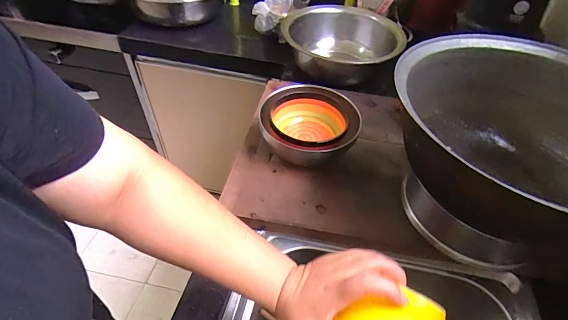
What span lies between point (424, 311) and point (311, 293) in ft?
0.339

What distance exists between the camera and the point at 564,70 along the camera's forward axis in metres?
0.478

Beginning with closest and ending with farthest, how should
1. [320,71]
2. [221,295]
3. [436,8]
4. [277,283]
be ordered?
[277,283], [221,295], [320,71], [436,8]

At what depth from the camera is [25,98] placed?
9.18 inches

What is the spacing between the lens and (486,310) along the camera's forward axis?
505mm

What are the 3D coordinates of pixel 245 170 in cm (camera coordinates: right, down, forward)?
(-6.6, 1.8, 57.9)

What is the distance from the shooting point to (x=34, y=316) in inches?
8.29

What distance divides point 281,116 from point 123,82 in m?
0.729

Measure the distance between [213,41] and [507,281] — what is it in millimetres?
938

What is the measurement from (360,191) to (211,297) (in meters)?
0.286

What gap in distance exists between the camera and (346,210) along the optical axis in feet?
1.756

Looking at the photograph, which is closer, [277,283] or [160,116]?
[277,283]

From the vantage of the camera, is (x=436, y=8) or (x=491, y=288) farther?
(x=436, y=8)

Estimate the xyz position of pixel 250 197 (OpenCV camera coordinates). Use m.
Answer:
(-0.054, 0.062, 0.546)

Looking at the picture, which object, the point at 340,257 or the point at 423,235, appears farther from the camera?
the point at 423,235

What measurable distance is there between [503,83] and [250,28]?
0.923 metres

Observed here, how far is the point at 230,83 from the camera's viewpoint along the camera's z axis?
100.5 cm

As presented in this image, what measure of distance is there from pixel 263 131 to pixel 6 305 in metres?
0.404

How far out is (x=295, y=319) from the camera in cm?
30.2

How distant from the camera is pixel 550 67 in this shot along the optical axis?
48.7cm

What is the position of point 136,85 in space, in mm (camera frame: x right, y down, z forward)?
(-482, -244, 1122)

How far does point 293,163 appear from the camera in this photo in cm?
57.1

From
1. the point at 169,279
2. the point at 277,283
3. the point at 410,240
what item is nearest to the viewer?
the point at 277,283
